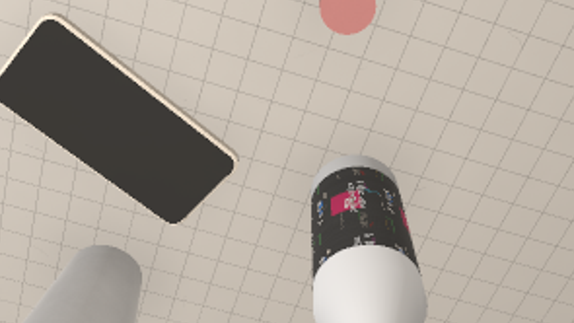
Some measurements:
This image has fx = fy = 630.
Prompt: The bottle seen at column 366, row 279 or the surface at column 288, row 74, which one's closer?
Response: The bottle seen at column 366, row 279

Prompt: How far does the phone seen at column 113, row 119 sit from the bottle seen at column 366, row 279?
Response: 0.185 m

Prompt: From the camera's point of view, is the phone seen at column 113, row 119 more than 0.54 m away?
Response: No

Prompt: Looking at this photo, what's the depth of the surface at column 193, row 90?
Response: 0.384 m

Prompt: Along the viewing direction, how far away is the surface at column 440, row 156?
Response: 0.403 m

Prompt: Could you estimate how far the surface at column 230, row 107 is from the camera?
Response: 0.389 m

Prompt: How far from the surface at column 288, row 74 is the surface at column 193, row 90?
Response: 0.059 m

